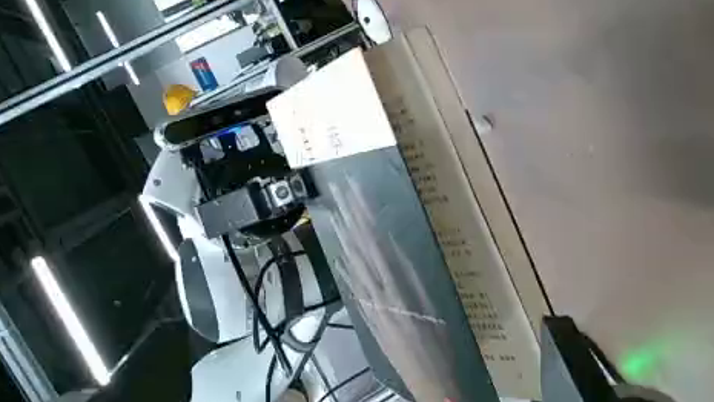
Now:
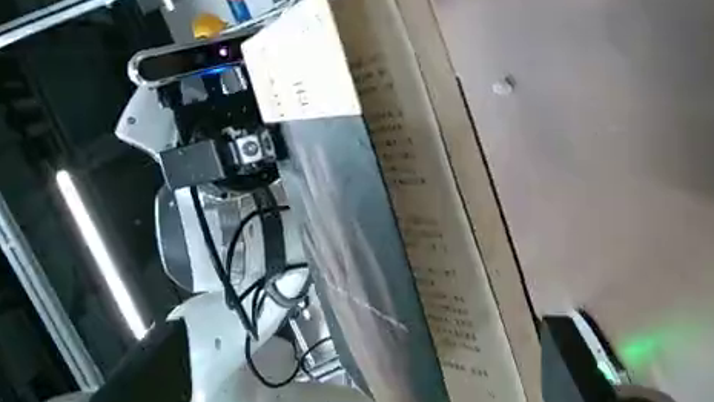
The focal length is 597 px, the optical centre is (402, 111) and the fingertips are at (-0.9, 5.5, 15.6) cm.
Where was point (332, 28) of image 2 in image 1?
[367, 77]
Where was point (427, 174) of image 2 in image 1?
[449, 192]
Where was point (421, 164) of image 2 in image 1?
[443, 185]
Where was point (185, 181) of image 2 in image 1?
[220, 230]
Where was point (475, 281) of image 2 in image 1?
[497, 276]
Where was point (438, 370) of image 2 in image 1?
[478, 353]
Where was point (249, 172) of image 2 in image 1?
[278, 216]
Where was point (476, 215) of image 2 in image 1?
[494, 225]
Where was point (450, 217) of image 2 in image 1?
[472, 226]
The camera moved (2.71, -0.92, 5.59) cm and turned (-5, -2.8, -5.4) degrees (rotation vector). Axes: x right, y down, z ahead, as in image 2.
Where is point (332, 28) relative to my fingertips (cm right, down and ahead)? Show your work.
In image 1: (367, 77)
Lens distortion: small
With the camera's turn undone = (367, 77) rotated by (5, 2.8, 5.4) degrees = (402, 23)
Parallax in x = 402 − 332 = 70 px
Pixels from centre = 402 − 402 = 0 px
Depth = (focal length × move right − pixels from centre × move ahead) ÷ parallax = (597 × 2.71 − 0 × 5.59) ÷ 70 = (1617.87 − 0) ÷ 70 = 1617.87 ÷ 70 = 23.1 cm
Right of the camera = (x − centre x) × depth ÷ focal length = (332 − 402) × 23.1 ÷ 597 = -2.7 cm
Down from the camera = (y − centre y) × depth ÷ focal length = (28 − 111) × 23.1 ÷ 597 = -3.2 cm
From the fingertips = (right, down, depth) − fingertips = (-2.7, -3.2, 23.1) − (-0.9, 5.5, 15.6) = (-1.8, -8.7, 7.5) cm
Between the fingers? no
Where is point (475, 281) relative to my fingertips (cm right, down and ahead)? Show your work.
In image 1: (497, 276)
Lens distortion: small
With the camera's turn undone = (497, 276) rotated by (5, 2.8, 5.4) degrees = (511, 232)
Parallax in y = 232 − 281 = -49 px
Pixels from centre = 232 − 111 = 121 px
Depth = (focal length × move down − pixels from centre × move ahead) ÷ parallax = (597 × (-0.92) − 121 × 5.59) ÷ (-49) = (-549.24 − 676.39) ÷ (-49) = -1225.63 ÷ (-49) = 25.0 cm
Right of the camera = (x − centre x) × depth ÷ focal length = (475 − 402) × 25.0 ÷ 597 = 3.1 cm
Down from the camera = (y − centre y) × depth ÷ focal length = (281 − 111) × 25.0 ÷ 597 = 7.1 cm
From the fingertips = (right, down, depth) − fingertips = (3.1, 7.1, 25.0) − (-0.9, 5.5, 15.6) = (4.0, 1.6, 9.4) cm
Between the fingers? no
